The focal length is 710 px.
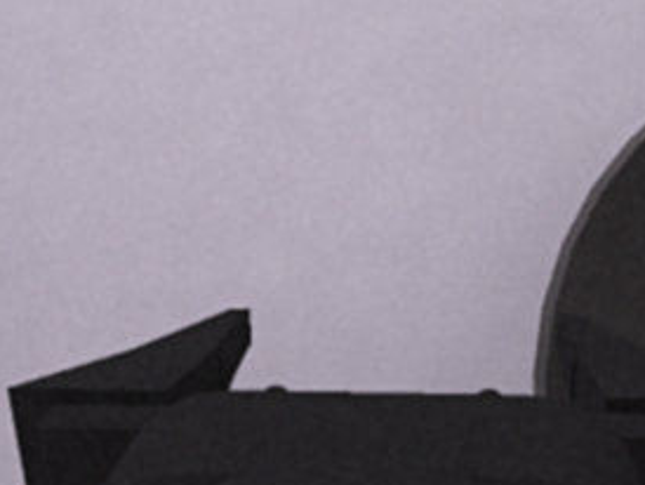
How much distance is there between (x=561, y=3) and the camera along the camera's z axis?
30.9 cm

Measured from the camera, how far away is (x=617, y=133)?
10.77 inches

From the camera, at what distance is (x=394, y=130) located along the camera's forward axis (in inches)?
12.78

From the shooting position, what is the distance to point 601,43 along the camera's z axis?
0.292 meters

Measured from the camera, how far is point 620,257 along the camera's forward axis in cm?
19.8

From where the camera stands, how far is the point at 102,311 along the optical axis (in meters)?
0.361

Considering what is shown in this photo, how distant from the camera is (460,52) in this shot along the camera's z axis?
1.064 ft
